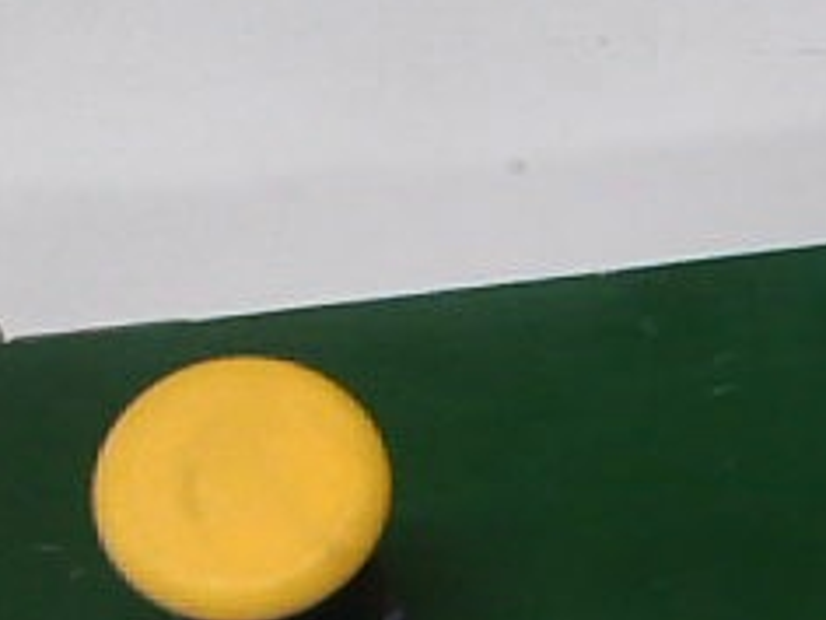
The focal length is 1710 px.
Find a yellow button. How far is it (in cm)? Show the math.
Position in the image: (243, 481)
Edges: (92, 492), (390, 492)
Size in pixels = 390 − 92 = 298 px
Actual size ≈ 3.7 cm
Depth = focal length × actual size / size in pixels = 1710 × 3.7 / 298 = 21.2 cm
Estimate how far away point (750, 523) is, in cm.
30.9
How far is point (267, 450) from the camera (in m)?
0.220
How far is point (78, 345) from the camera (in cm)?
30.8
